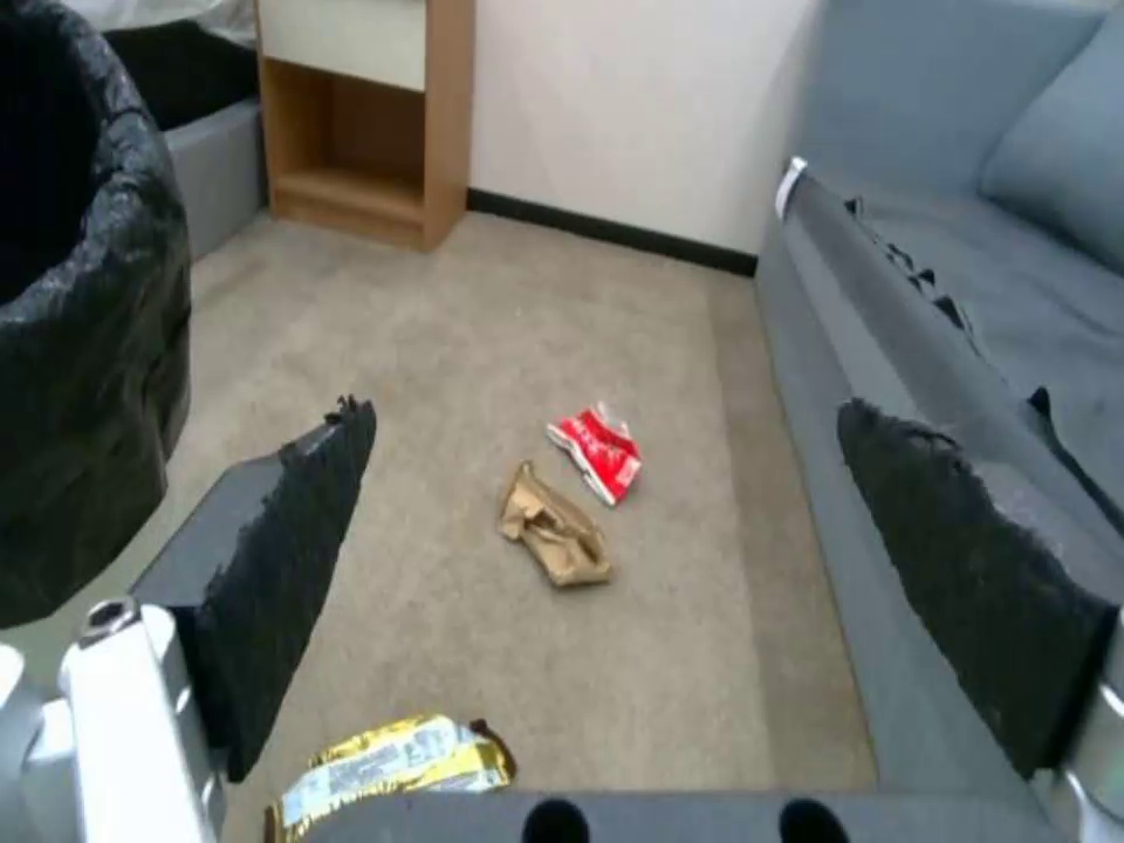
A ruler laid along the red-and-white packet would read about 14.5 cm.
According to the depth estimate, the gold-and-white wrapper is 50.6 cm from the camera.
